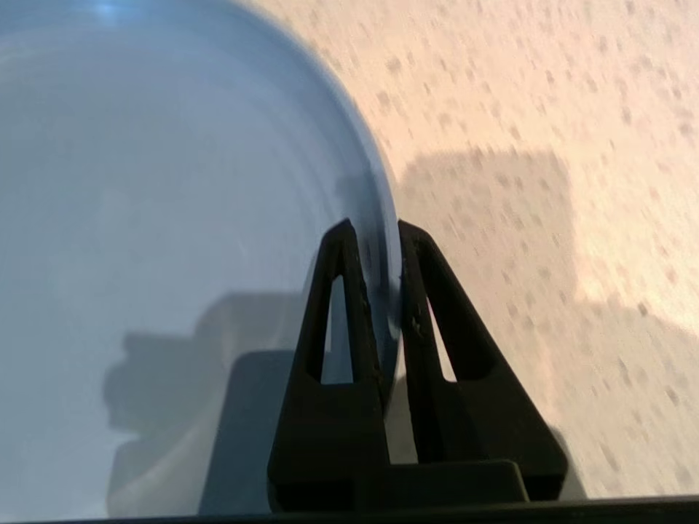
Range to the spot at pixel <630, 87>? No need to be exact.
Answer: 15 centimeters, roughly.
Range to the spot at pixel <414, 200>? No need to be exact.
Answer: 14 centimeters, roughly.
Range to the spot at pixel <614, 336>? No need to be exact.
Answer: 13 centimeters, roughly.
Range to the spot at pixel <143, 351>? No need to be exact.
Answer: 13 centimeters, roughly.
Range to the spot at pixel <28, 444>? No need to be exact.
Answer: 12 centimeters, roughly.
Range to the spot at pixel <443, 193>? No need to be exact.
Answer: 14 centimeters, roughly.
